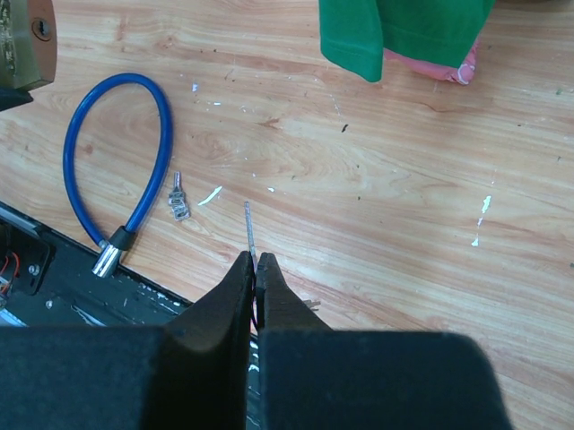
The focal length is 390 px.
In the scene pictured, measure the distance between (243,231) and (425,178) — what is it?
0.179 metres

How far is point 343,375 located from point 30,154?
64.1cm

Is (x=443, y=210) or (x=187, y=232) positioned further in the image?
(x=187, y=232)

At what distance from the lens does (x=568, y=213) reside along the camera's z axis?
0.291 m

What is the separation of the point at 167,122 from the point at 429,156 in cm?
28.7

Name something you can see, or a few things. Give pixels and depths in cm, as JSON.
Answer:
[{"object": "padlock", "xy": [28, 40], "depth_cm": 22.4}]

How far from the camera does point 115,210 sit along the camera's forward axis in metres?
0.460

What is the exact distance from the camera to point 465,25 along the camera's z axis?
0.840 ft

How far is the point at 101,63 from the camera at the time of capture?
0.514m

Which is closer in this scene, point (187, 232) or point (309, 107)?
point (309, 107)

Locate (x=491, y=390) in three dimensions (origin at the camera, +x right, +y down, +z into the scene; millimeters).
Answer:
(17, 15, 32)

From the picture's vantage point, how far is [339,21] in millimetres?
231

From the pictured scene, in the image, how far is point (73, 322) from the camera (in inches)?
17.69

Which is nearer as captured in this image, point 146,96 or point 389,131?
point 389,131

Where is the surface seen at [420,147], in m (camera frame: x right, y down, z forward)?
(0.116, -0.059, 0.339)

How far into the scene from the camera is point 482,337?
0.978 ft

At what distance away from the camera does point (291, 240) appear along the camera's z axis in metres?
0.369

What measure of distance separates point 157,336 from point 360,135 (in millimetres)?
346
